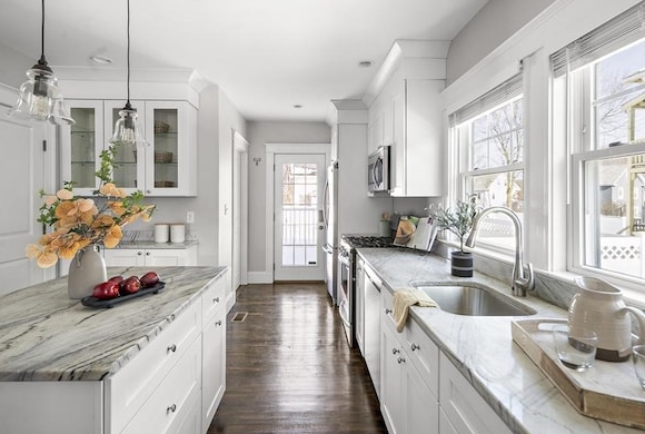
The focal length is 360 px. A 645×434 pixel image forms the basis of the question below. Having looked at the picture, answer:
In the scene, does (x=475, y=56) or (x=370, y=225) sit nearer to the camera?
(x=475, y=56)

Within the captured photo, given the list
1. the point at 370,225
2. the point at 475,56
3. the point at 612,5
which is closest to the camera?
the point at 612,5

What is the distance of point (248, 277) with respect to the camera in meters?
5.54

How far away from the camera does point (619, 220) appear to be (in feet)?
4.66

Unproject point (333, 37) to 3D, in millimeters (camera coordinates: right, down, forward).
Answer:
(78, -1354, 2732)

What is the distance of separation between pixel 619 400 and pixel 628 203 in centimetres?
101

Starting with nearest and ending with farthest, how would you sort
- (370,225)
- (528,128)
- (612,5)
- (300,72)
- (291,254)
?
1. (612,5)
2. (528,128)
3. (300,72)
4. (370,225)
5. (291,254)

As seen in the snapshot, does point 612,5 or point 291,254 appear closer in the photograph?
point 612,5

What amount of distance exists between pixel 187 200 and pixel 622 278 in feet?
11.6

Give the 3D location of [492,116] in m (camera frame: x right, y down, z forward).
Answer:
(1.10, -0.65, 2.35)

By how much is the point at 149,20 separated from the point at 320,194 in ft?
11.5

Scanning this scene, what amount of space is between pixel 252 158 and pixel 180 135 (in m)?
2.07

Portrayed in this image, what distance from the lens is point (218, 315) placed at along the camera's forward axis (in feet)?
6.92

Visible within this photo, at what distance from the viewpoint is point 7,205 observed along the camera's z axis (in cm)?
288

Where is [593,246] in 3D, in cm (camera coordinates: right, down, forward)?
(117, 13, 156)

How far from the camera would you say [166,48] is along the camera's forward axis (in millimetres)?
2951

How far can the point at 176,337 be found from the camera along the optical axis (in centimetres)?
141

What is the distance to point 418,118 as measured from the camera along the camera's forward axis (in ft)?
9.32

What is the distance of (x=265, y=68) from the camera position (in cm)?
337

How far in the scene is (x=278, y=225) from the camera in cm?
560

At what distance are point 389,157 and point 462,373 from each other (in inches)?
95.8

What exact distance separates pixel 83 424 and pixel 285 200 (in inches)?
189
